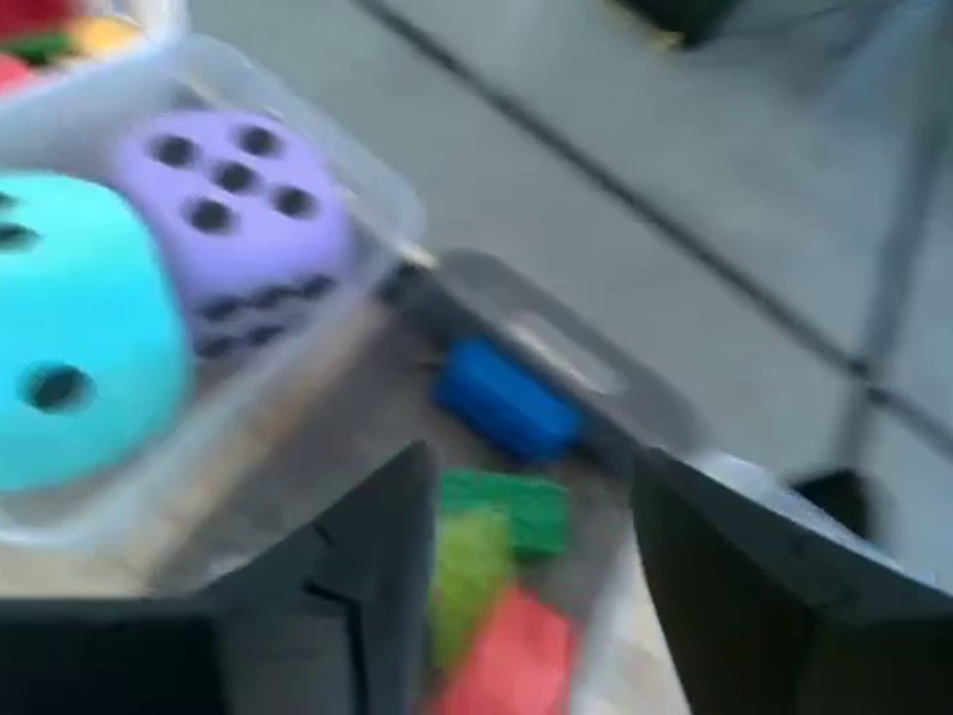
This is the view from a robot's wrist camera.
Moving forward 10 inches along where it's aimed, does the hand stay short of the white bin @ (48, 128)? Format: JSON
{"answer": false}
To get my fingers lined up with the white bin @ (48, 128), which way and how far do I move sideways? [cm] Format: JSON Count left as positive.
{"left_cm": 17.4}
